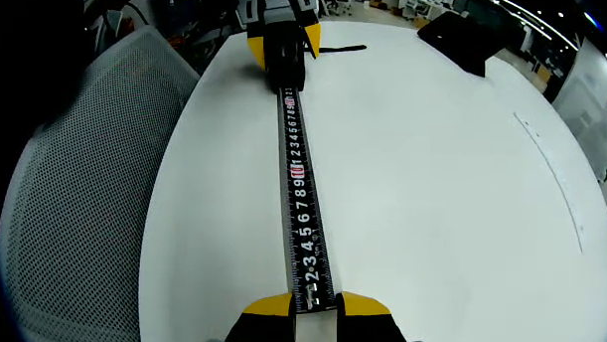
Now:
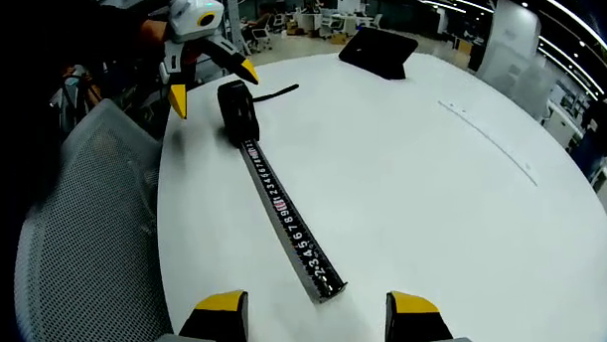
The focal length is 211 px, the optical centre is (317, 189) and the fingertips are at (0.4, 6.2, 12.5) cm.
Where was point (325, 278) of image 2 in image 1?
[315, 287]
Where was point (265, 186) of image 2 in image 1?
[288, 143]
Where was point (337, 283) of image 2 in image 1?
[327, 299]
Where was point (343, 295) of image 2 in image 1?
[331, 313]
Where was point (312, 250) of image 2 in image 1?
[314, 243]
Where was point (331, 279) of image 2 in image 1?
[322, 291]
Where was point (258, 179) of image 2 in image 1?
[284, 133]
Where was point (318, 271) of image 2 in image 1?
[310, 275]
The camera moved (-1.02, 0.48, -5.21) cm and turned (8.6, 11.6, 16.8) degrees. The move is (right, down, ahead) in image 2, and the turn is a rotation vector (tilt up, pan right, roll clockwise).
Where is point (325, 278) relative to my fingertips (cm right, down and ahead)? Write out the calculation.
In image 1: (315, 287)
Lens distortion: small
With the camera's turn undone = (315, 287) rotated by (-8.6, -11.6, -16.8) degrees = (307, 332)
Disparity in y = 332 - 278 = 54 px
Pixels from centre = 332 - 189 = 143 px
Depth = (focal length * move down - pixels from centre * move ahead) / disparity = (211 * 0.48 - 143 * (-5.21)) / 54 = (101.28 - (-745.03)) / 54 = 846.31 / 54 = 15.7 cm
Right of the camera: about 0.6 cm
Down from the camera: about 7.1 cm
Offset = (right, down, depth) - fingertips = (0.6, 7.1, 15.7) - (0.4, 6.2, 12.5) = (0.2, 0.9, 3.2) cm
Between the fingers? no
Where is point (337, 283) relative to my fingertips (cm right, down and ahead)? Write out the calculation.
In image 1: (327, 299)
Lens distortion: small
With the camera's turn undone = (327, 299) rotated by (-8.6, -11.6, -16.8) degrees = (323, 340)
Disparity in y = 340 - 283 = 57 px
Pixels from centre = 340 - 189 = 151 px
Depth = (focal length * move down - pixels from centre * move ahead) / disparity = (211 * 0.48 - 151 * (-5.21)) / 57 = (101.28 - (-786.71)) / 57 = 887.99 / 57 = 15.6 cm
Right of the camera: about 1.6 cm
Down from the camera: about 7.5 cm
Offset = (right, down, depth) - fingertips = (1.6, 7.5, 15.6) - (0.4, 6.2, 12.5) = (1.2, 1.3, 3.1) cm
Between the fingers? no
